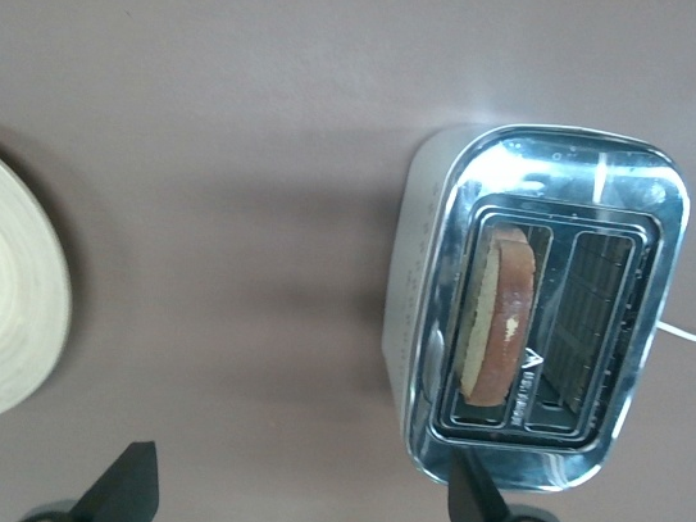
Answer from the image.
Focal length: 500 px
Give me the range from the camera to point (422, 53). (Unit: mm) Tell me briefly. Approximately 444mm.
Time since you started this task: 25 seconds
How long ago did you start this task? You told me nothing else, but I started it 25 seconds ago.
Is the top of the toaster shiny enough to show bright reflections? Yes, bright reflections show.
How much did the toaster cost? Can't tell from the photo.
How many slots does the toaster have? The toaster has two slots.
